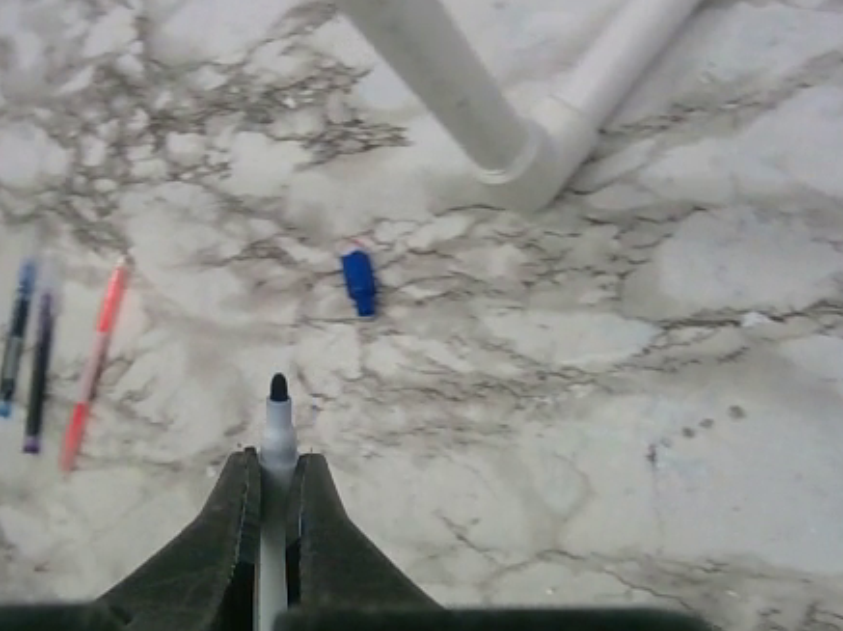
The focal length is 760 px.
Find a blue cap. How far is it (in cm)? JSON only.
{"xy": [357, 267], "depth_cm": 39.0}
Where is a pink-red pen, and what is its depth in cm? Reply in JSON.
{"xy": [116, 280], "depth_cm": 50.3}
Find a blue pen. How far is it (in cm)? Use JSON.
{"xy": [27, 276], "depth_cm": 55.8}
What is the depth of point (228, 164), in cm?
46.9
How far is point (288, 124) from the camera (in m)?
0.449
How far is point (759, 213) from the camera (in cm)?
30.2
